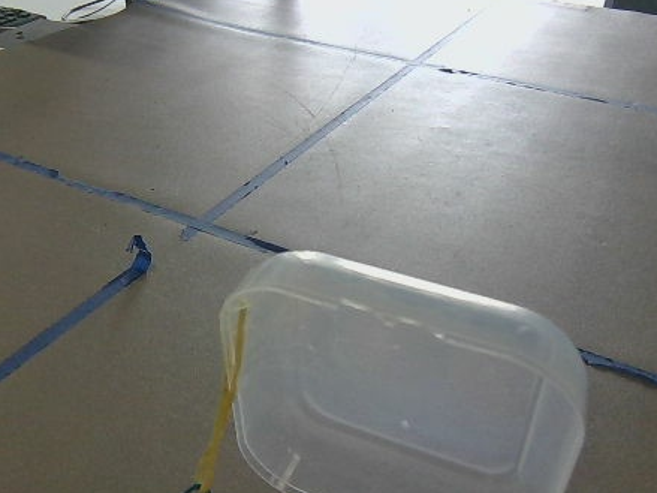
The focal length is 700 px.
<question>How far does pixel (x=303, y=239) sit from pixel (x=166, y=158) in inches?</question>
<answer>6.2 in</answer>
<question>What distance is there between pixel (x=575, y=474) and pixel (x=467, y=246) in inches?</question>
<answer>7.1 in</answer>
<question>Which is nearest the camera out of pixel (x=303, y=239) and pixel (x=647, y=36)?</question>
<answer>Pixel (x=303, y=239)</answer>
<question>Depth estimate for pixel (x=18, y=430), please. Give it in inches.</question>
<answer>12.2 in</answer>
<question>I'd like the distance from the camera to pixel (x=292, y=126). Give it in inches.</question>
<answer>24.1 in</answer>
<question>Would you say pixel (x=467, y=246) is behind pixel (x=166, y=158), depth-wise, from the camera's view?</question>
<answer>No</answer>
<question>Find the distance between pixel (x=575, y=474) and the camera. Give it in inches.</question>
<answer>12.2 in</answer>
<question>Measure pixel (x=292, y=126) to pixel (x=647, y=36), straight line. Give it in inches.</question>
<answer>22.0 in</answer>
